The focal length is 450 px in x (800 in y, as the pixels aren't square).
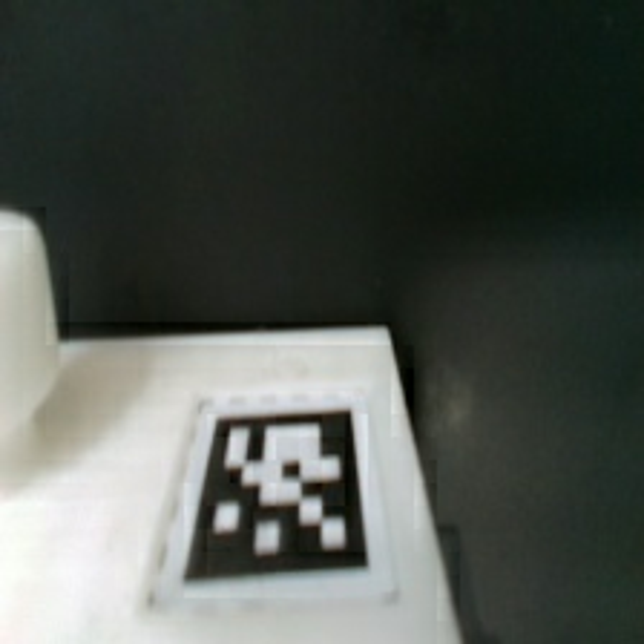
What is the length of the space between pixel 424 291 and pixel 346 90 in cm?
2.5

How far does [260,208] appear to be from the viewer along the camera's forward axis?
3.09 inches

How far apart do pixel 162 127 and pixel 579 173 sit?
0.071m

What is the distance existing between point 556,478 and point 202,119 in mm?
80

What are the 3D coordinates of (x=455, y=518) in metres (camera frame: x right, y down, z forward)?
(0.027, 0.024, 0.095)

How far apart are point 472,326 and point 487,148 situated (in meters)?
0.019

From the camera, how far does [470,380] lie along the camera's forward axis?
0.088m

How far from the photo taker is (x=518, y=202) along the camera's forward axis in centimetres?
8.0

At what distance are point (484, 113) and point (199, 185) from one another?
0.048 metres

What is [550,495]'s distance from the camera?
0.312 feet

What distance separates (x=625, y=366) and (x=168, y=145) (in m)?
0.088

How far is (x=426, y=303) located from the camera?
8.4cm

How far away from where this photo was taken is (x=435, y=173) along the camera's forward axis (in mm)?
78

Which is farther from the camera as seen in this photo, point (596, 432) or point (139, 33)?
point (596, 432)

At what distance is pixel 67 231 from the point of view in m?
0.078

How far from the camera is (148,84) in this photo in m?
0.073

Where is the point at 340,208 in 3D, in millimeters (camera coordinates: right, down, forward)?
(2, -11, 79)

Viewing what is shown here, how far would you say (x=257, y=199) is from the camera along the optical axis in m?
0.078

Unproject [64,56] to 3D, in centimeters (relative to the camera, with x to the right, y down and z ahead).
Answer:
(-4.1, -2.3, 7.2)
